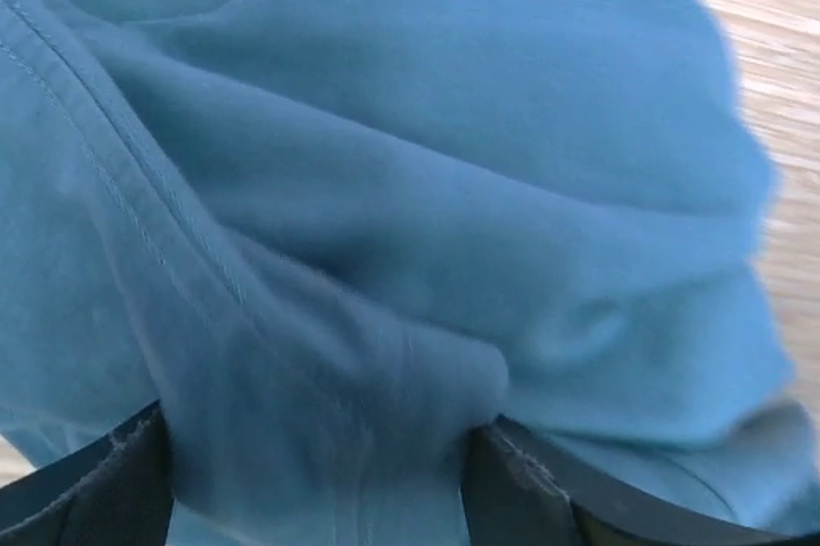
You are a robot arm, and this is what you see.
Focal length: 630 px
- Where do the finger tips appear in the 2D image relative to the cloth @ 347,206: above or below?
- below
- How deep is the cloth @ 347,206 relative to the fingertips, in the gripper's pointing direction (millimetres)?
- approximately 29mm
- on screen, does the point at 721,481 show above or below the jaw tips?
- below
